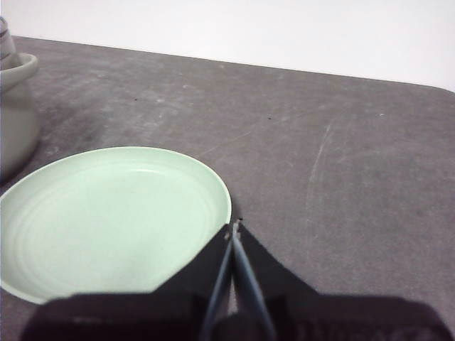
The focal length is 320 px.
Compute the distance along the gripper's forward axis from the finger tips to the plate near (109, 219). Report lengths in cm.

14.4

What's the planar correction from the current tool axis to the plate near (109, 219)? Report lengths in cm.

11.3 left, then 7.8 down

